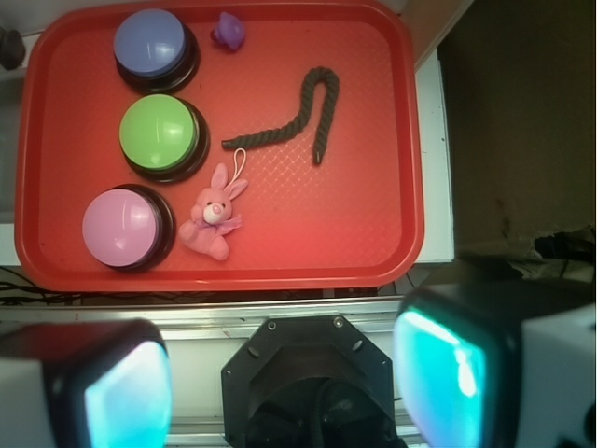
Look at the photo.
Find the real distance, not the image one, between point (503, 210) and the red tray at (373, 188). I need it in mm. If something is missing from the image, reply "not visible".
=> 143 mm
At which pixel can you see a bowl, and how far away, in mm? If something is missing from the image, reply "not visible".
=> not visible
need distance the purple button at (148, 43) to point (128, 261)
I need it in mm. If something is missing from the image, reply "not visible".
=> 208 mm
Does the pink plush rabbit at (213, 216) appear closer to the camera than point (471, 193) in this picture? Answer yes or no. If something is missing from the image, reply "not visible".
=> yes
